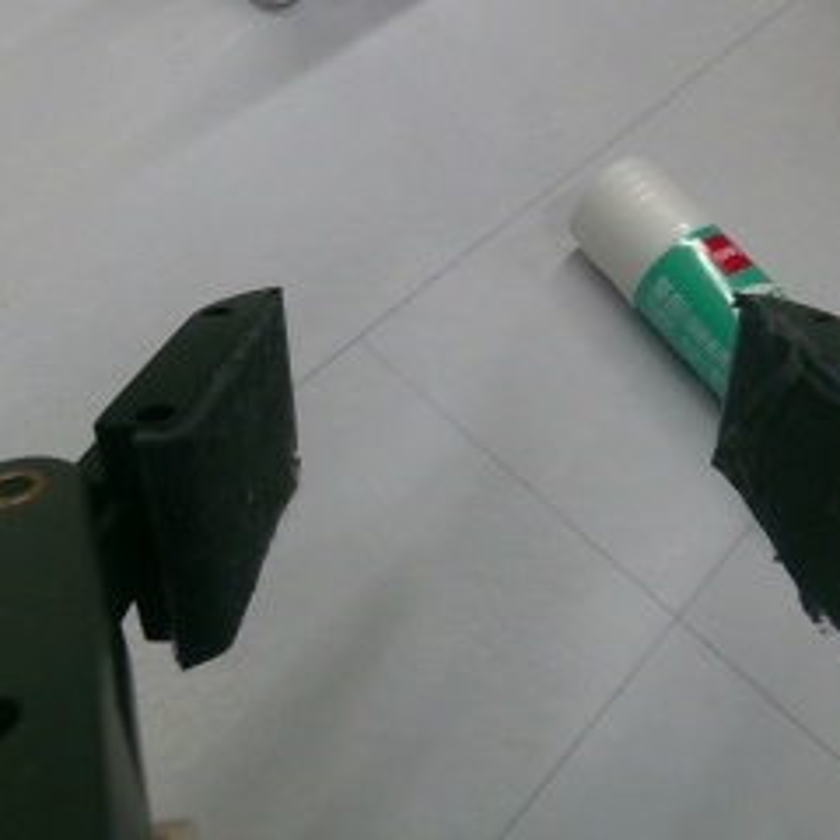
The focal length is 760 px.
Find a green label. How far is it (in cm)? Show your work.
Position in the image: (701, 271)
Edges: (674, 344), (753, 264)
Apparent span = √((753 − 674)² + (344 − 264)²) = 112 px
Physical span ≈ 2.3 cm
Depth = focal length × physical span / apparent span = 760 × 2.3 / 112 = 15.6 cm
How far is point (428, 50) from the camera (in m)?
0.228
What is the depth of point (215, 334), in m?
0.095
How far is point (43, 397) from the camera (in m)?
0.165
